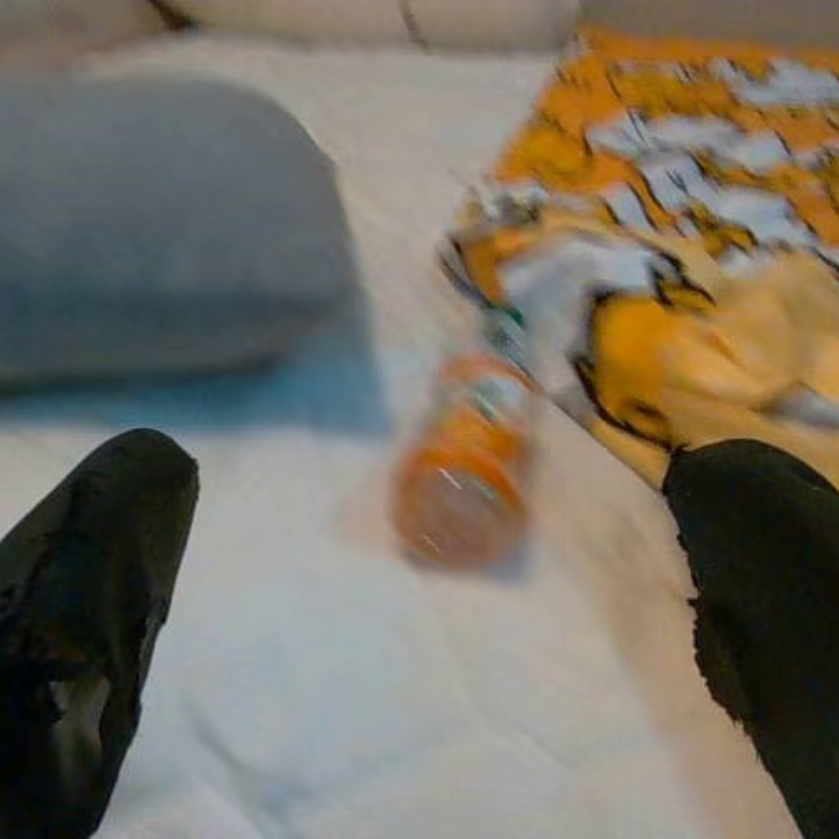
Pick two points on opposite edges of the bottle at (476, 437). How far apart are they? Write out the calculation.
Real span ≈ 5.1 cm
Edge pixels: (422, 432), (530, 443)
Apparent span = √((530 - 422)² + (443 - 432)²) = 109 px
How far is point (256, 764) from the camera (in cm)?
28.2
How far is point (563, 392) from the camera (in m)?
0.412
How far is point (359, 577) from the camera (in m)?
0.327
